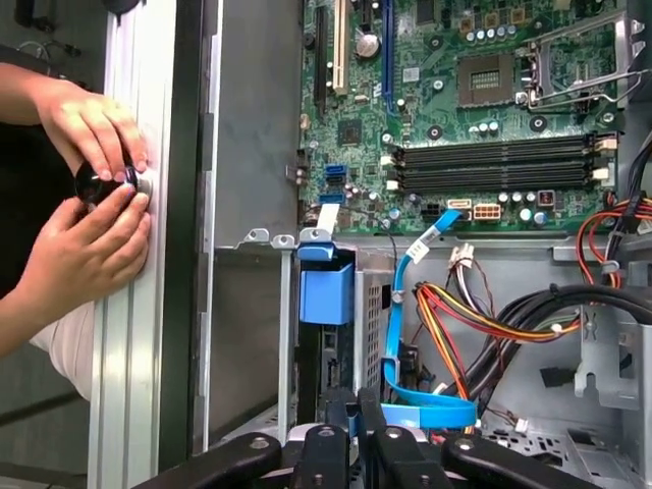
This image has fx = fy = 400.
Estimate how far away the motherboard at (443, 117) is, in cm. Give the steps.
Physical size ≈ 24.4 cm
Opposite edges: (301, 117), (620, 117)
Size in the image = 620 − 301 = 319 px
Depth = focal length × physical size ÷ size in the image = 400 × 24.4 ÷ 319 = 30.6 cm
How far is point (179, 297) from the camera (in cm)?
21.4
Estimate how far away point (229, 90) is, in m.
0.273
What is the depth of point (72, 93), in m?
0.415
